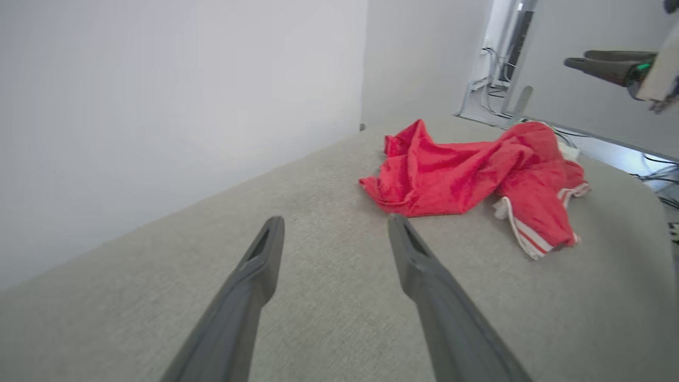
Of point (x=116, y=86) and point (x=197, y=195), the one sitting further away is point (x=197, y=195).
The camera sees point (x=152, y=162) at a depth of 0.39 metres.
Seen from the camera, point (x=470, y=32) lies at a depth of 1.12 metres.
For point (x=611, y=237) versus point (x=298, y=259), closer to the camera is point (x=298, y=259).
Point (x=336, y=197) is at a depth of 0.33 metres.
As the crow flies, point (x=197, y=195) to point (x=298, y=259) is 0.30 metres.
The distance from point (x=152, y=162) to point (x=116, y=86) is 0.11 metres.
